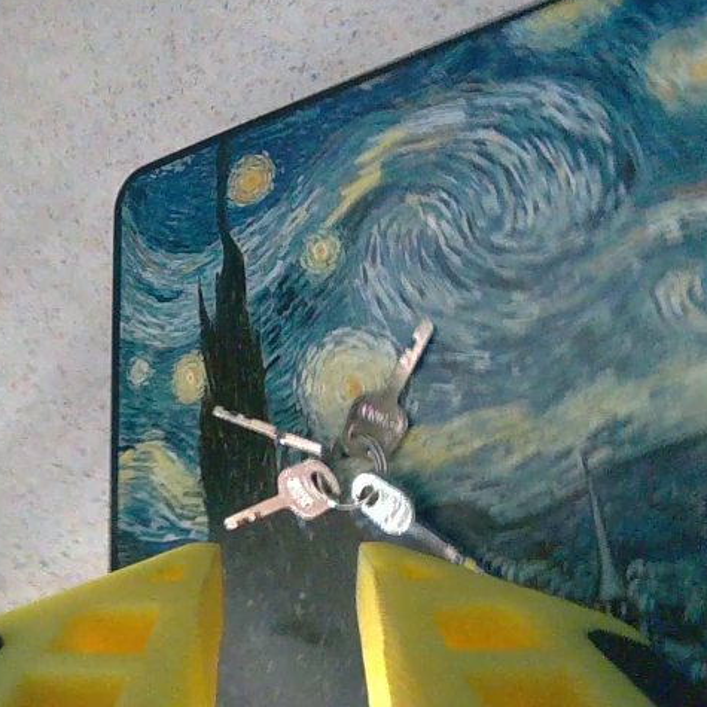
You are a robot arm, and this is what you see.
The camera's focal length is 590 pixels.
Operator: What's the lateral misalignment of the keys @ (331, 477) relative to the jaws?
Robot: 1.1cm to the right
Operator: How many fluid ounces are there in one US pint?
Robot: 16 fluid ounces
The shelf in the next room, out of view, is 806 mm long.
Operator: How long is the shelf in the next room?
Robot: 806 mm
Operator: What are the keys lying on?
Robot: A mat printed with a swirling starry night painting
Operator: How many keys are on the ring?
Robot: There are four keys on the ring.
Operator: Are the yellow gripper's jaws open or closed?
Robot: The gripper's jaws are open.
